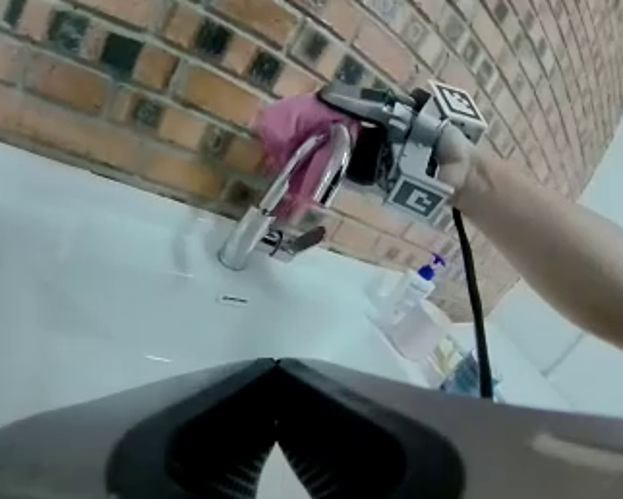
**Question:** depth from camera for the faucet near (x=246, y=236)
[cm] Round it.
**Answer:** 42 centimeters

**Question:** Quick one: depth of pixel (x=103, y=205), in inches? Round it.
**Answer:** 13 inches

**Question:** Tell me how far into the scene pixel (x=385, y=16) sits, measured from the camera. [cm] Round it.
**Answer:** 36 centimeters

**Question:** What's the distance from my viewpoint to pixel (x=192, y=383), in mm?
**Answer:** 81 millimeters

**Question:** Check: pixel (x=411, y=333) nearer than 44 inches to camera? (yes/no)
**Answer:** Yes

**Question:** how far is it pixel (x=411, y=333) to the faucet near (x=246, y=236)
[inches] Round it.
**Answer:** 14 inches

